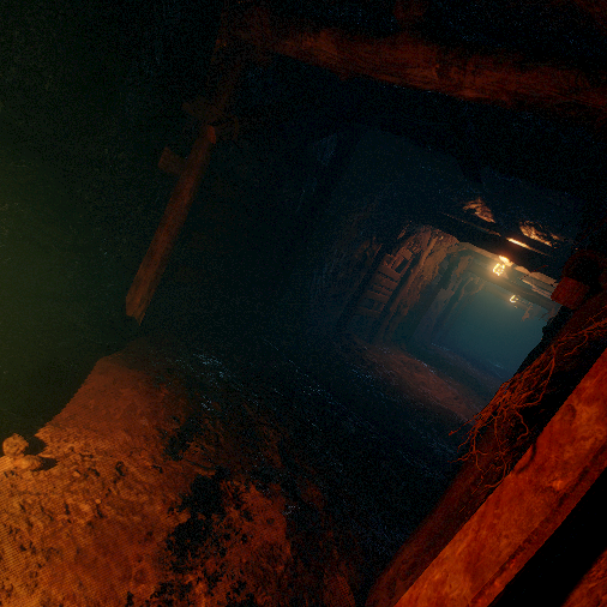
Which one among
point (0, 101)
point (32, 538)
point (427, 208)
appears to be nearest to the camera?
point (32, 538)

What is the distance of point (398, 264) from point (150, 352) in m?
8.92

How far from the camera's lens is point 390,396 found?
27.0 ft

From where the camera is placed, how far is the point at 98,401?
3.61 m

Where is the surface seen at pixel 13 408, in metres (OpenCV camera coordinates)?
(-2.40, 0.87, 3.10)

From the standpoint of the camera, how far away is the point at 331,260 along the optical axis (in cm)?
890

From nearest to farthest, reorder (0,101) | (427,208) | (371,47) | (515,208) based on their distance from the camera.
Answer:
(371,47) → (0,101) → (515,208) → (427,208)

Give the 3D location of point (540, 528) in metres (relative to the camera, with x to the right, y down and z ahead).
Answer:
(0.66, 0.63, 1.07)

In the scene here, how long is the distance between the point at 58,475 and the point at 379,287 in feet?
31.2

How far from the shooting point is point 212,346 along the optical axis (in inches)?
237

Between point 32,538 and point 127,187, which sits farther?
point 127,187

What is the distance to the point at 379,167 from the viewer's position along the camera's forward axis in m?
8.10

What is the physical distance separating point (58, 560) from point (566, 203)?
749 cm

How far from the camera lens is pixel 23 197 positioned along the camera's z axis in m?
4.14

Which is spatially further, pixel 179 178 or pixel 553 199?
pixel 553 199

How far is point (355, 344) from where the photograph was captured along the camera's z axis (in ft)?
36.8

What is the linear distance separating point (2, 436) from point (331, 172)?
566 centimetres

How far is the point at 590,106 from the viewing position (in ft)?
7.65

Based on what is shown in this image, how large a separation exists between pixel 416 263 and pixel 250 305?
6.81 m

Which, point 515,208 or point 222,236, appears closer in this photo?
point 222,236

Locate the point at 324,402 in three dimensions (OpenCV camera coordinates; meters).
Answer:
(0.33, 1.60, 6.16)

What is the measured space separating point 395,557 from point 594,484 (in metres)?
2.41

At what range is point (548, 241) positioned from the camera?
8378 millimetres
